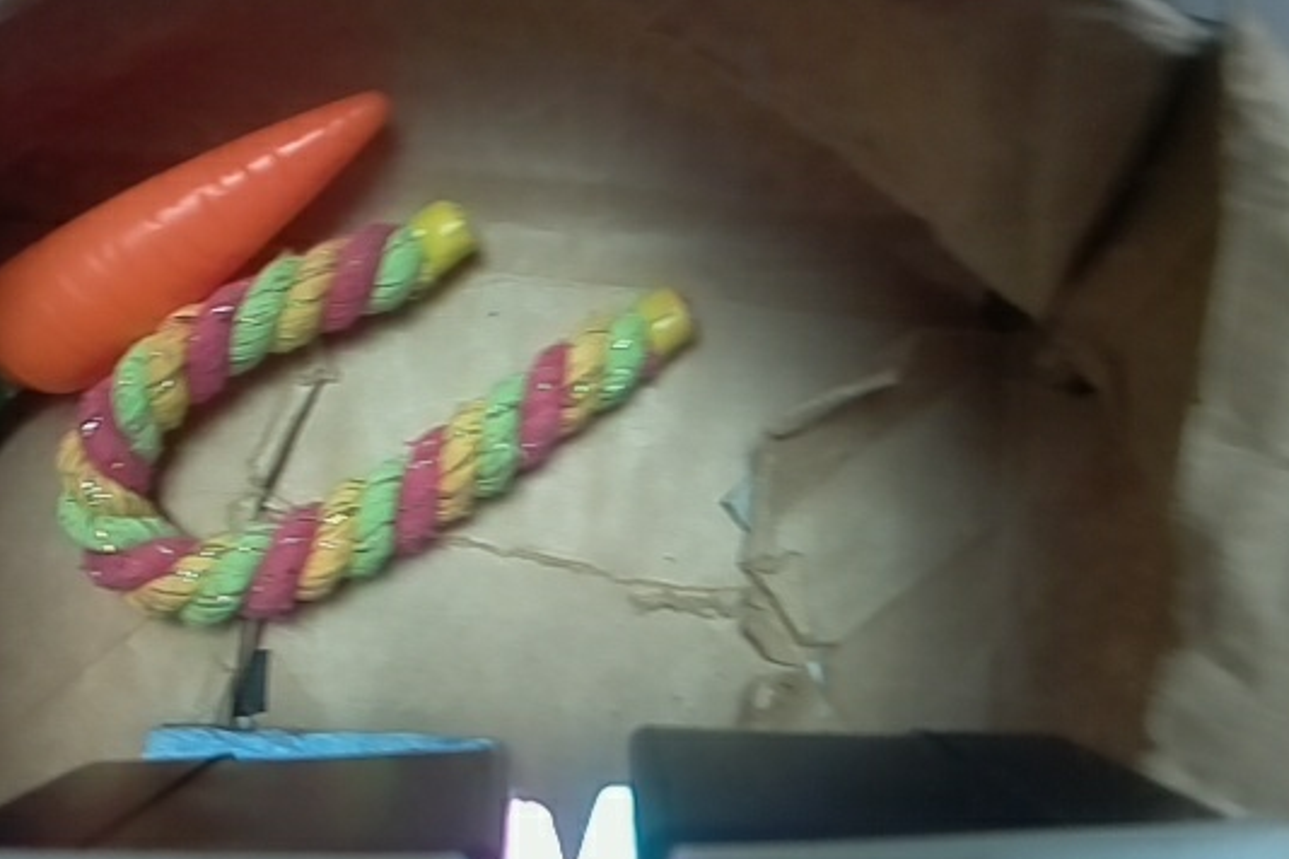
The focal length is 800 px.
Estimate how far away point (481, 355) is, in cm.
17.6
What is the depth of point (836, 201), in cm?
16.6
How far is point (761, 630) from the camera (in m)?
0.168
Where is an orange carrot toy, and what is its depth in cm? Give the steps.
Position in the image: (97, 281)
Endpoints: (92, 211), (167, 312)
Apparent span = sqrt((167 - 92)^2 + (312 - 211)^2) = 126 px
Physical span ≈ 2.5 cm
Distance from the camera = focal length * physical span / apparent span = 800 * 2.5 / 126 = 15.9 cm
